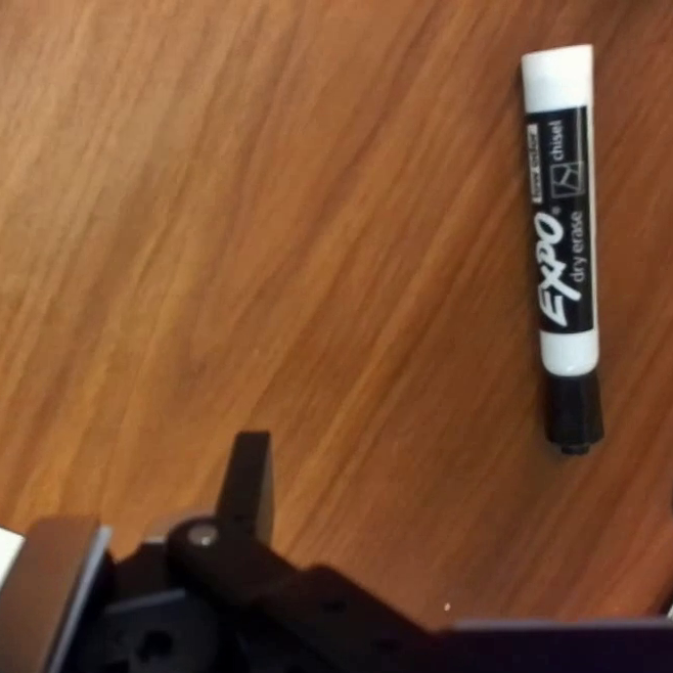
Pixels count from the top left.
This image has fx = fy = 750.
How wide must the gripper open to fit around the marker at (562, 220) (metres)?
roughly 0.018 m
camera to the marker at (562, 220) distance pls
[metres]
The depth is 0.214 m.
